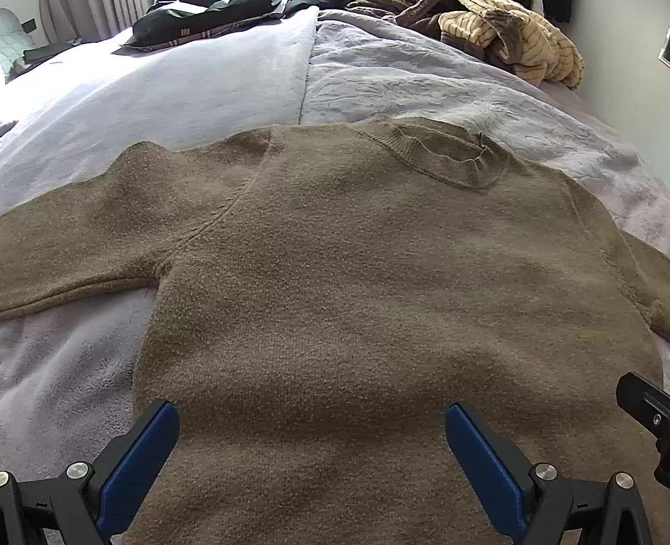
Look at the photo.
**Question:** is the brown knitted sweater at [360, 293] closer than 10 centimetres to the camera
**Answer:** No.

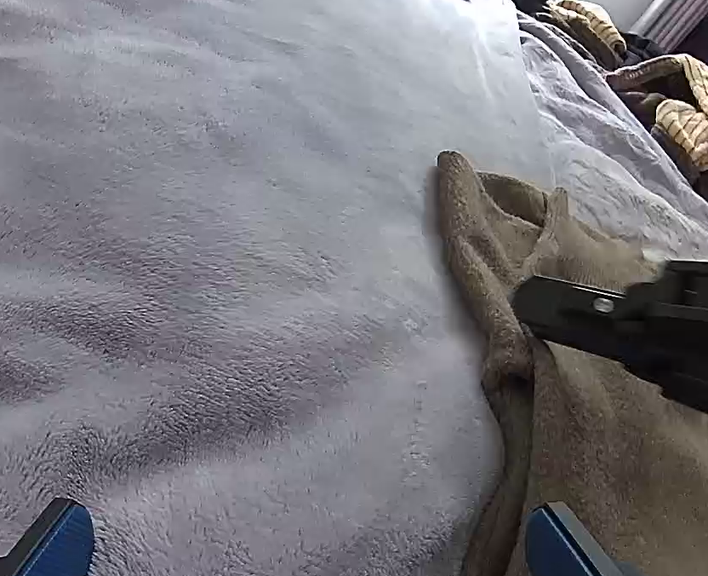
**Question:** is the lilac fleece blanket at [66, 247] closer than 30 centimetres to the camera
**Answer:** Yes.

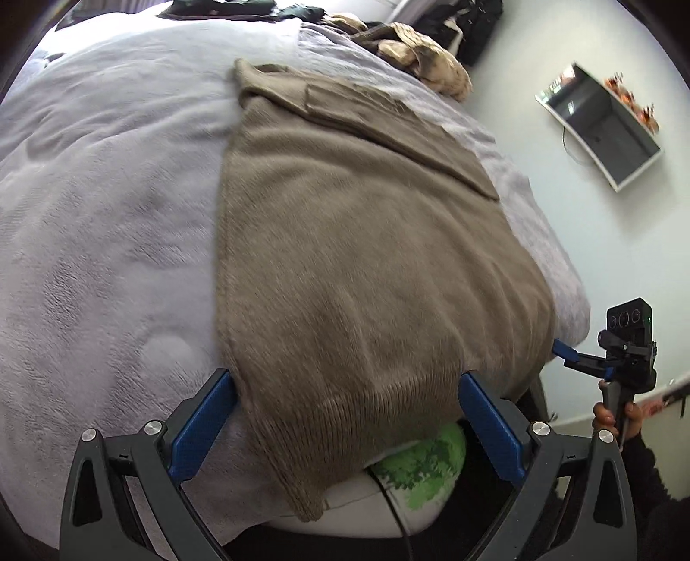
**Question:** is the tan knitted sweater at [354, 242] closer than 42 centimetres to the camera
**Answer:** Yes.

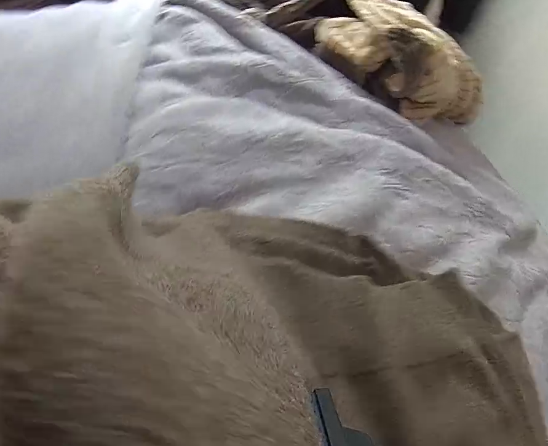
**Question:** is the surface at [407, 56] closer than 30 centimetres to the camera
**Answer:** No.

